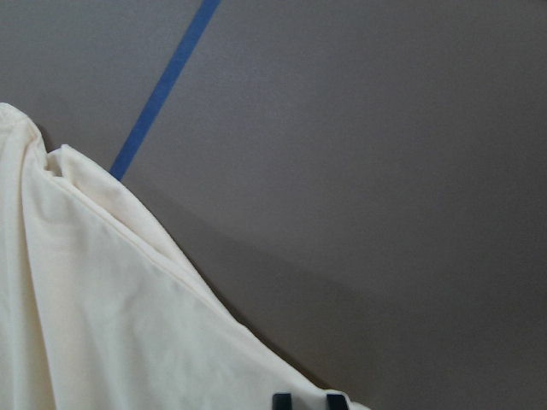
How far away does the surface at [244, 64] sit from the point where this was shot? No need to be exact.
22 centimeters
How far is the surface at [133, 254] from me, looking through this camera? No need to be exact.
21 centimeters
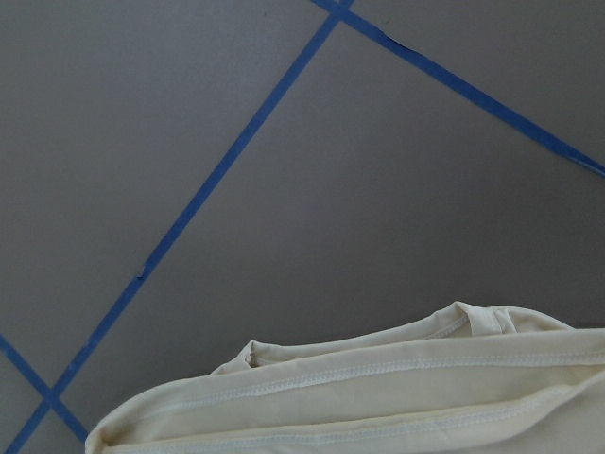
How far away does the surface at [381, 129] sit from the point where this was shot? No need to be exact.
33 centimeters
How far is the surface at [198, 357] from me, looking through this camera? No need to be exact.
33 centimeters
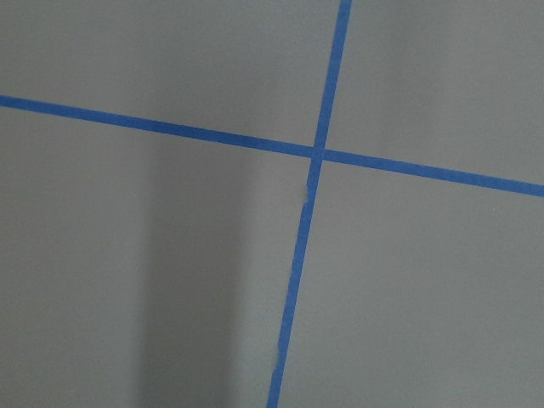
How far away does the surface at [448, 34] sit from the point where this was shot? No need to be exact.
33 centimeters
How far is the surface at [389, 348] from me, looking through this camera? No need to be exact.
36 centimeters
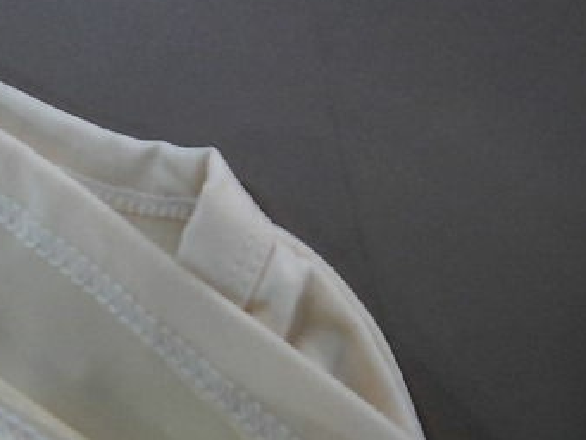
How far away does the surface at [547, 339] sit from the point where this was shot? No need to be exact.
16 centimeters
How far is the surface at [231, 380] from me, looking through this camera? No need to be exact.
17 centimeters
